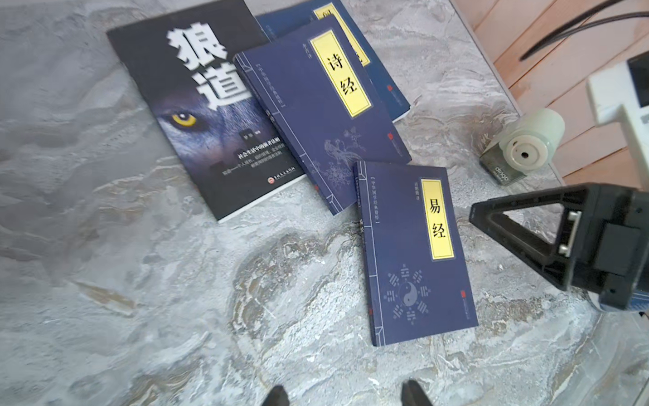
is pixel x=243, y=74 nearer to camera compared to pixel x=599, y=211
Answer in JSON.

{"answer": false}

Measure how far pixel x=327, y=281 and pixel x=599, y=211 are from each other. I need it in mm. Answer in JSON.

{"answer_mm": 223}

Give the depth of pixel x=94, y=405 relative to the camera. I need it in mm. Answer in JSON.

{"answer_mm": 232}

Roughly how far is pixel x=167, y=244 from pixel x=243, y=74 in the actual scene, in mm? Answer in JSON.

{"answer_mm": 172}

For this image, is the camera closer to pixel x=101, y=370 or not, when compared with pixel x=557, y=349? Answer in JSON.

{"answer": true}

